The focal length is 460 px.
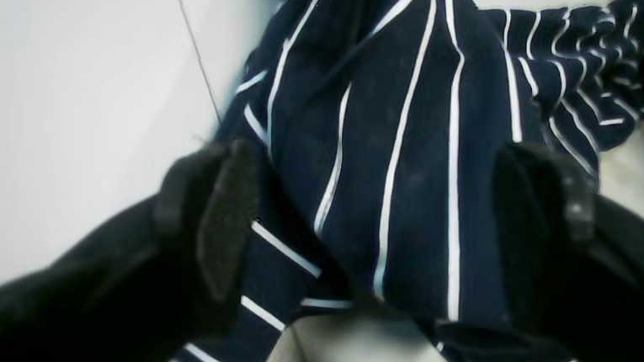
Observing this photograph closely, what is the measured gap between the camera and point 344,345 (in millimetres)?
222

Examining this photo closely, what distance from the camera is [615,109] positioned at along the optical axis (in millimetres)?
346

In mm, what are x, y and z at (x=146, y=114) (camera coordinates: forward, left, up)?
(237, 84, 32)

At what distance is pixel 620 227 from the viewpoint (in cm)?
6.6

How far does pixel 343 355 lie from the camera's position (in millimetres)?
219

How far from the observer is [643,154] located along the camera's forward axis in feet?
1.178

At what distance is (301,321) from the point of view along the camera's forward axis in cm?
22.1

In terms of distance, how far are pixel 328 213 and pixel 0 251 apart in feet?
0.430

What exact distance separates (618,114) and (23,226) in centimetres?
39.4

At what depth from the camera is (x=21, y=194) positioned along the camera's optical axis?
0.207 m

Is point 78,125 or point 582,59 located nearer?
point 78,125

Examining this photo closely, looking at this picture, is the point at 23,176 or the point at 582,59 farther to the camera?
the point at 582,59

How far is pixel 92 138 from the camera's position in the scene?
22.5 centimetres

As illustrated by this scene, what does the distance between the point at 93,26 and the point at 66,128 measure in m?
0.060

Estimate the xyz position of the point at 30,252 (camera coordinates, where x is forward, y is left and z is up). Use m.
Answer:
(0.199, 0.116, -0.029)

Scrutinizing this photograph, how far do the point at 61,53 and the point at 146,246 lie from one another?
20.5cm

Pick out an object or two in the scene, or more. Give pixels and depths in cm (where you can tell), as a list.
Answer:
- white worktop [0,66]: 22.9 cm
- t-shirt [388,116]
